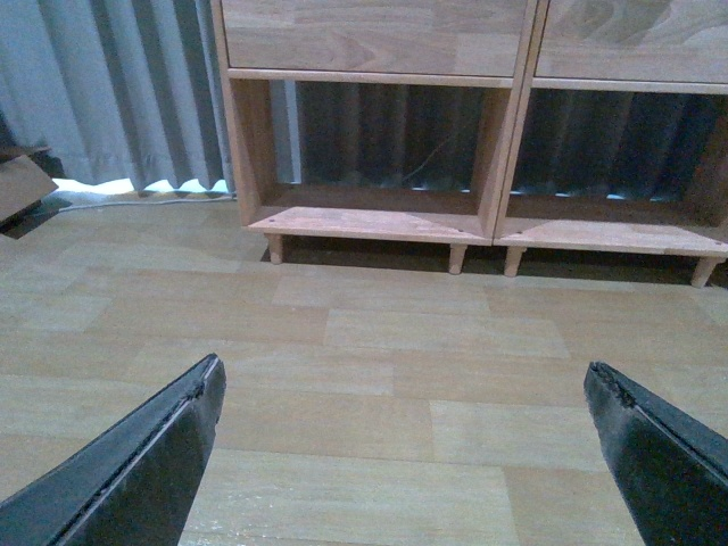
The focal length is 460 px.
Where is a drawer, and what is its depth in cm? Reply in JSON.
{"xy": [405, 36], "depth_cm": 82.2}
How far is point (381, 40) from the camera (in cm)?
82.6
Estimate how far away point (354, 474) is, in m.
0.680
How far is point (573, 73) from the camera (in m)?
0.837
